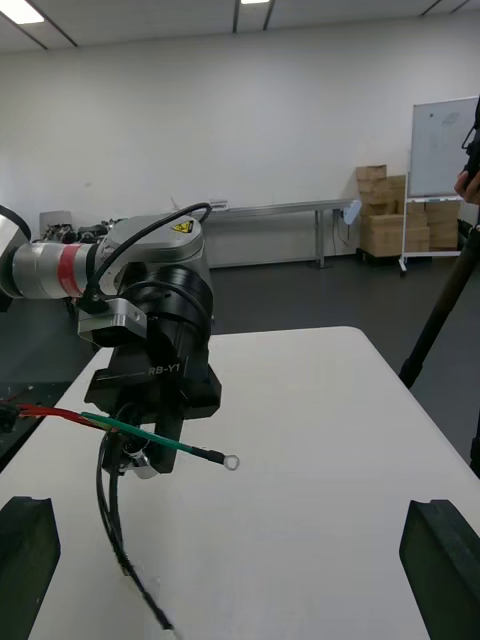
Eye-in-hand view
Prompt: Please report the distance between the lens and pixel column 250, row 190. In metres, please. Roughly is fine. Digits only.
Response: 5.04

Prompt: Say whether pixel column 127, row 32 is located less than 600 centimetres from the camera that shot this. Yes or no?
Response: Yes

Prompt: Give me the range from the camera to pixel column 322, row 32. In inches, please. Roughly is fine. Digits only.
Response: 178

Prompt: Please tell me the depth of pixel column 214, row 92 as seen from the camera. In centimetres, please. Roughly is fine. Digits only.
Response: 470

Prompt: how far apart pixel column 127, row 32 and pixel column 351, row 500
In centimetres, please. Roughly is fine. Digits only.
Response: 540

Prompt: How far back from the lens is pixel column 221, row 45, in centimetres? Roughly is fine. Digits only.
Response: 457

